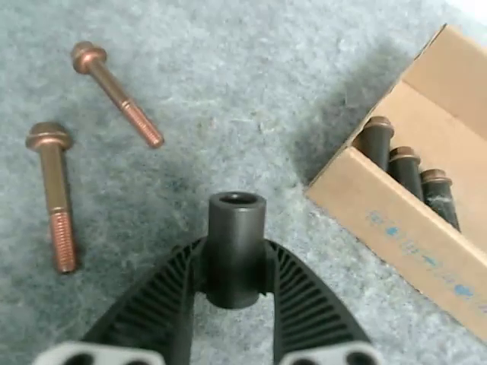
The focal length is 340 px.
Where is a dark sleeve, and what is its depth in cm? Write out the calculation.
Pixel: (237, 220)
Edges: (235, 192), (235, 309)
Span in the image = 309 - 192 = 117 px
Real span ≈ 4.0 cm
Distance = focal length · real span / span in the image = 340 · 4.0 / 117 = 11.6 cm
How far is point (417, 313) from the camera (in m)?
0.181
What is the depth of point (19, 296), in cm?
14.3
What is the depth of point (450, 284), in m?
0.168
